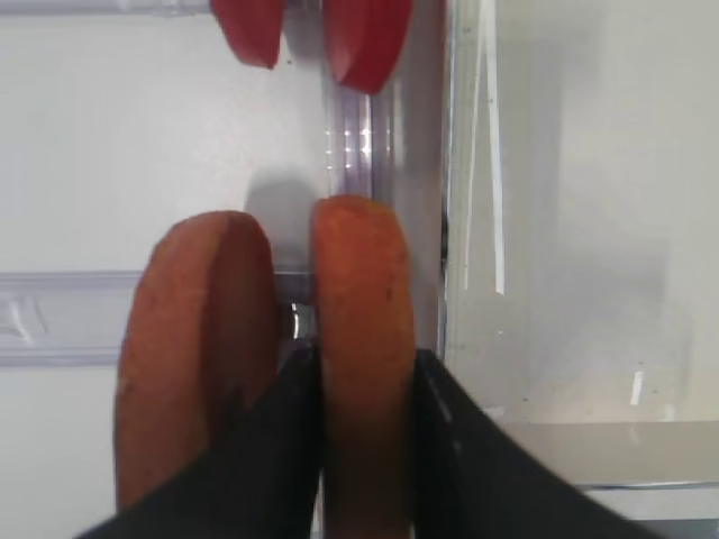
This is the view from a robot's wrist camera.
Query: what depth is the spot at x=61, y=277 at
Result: about 0.188 metres
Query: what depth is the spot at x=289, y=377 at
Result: about 0.101 metres
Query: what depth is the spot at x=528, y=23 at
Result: about 0.169 metres
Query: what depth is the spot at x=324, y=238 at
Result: about 0.104 metres
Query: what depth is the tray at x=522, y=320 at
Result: about 0.194 metres
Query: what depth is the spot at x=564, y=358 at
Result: about 0.198 metres
